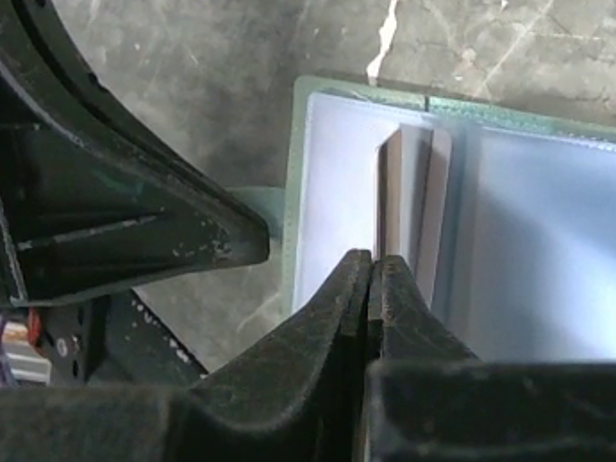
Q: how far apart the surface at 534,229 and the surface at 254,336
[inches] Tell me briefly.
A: Best guess: 5.9 inches.
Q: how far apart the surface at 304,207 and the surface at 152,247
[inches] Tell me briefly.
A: Best guess: 2.1 inches.
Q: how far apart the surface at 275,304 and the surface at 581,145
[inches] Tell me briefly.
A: Best guess: 5.9 inches.
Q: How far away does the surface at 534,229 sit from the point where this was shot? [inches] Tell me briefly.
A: 6.9 inches, roughly.
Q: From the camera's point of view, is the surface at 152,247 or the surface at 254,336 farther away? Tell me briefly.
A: The surface at 254,336, I'd say.
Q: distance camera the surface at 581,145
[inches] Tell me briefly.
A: I'd say 6.4 inches.
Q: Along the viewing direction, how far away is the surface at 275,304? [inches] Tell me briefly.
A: That's 11.0 inches.
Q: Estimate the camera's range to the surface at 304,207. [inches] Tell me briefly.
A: It's roughly 9.7 inches from the lens.
